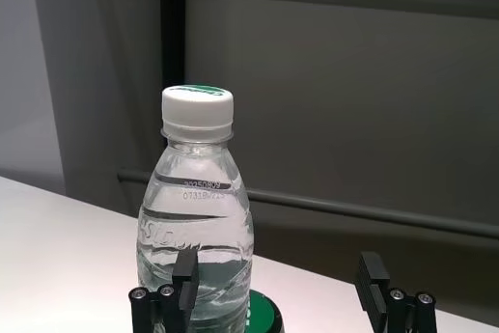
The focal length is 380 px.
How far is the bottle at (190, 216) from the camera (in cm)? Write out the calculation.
Real size ≈ 5.6 cm
Opposite edges: (138, 216), (251, 216)
Size in the image = 251 - 138 = 113 px
Distance = focal length * real size / size in the image = 380 * 5.6 / 113 = 18.8 cm
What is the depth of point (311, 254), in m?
0.928
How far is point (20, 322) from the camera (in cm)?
33.1
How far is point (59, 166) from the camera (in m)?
0.553
